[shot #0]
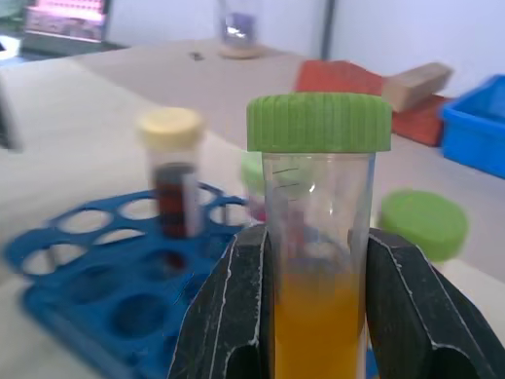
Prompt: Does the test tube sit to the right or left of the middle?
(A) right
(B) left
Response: B

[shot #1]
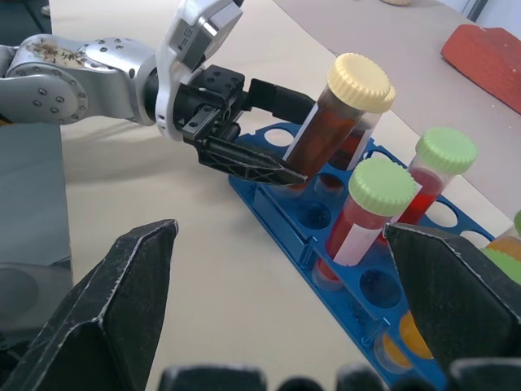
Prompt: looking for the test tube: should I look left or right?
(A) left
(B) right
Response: B

